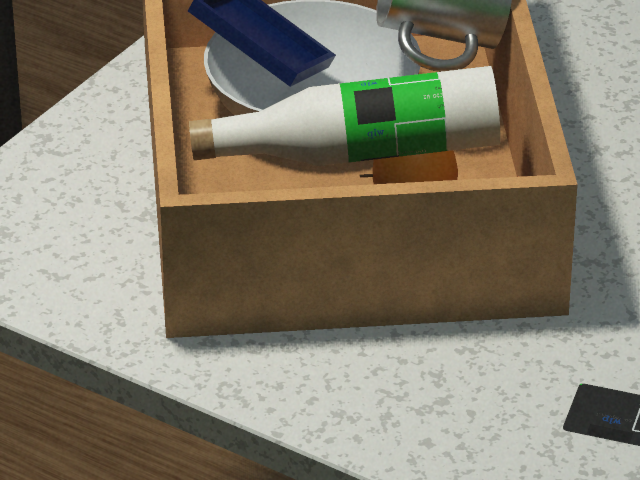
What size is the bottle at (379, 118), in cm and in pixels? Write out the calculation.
Actual size ≈ 23.0 cm
Edge pixels: (191, 140), (497, 105)
Apparent size = √((497 − 191)² + (140 − 105)²) = 308 px
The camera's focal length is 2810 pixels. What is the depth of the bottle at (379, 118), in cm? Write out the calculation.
Distance = focal length × actual size / apparent size = 2810 × 23.0 / 308 = 209.8 cm
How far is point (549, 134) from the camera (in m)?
2.070
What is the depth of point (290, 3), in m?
2.330
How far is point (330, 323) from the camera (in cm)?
207.6
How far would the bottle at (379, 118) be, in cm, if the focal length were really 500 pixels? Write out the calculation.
Distance = focal length × actual size / apparent size = 500 × 23.0 / 308 = 37.3 cm
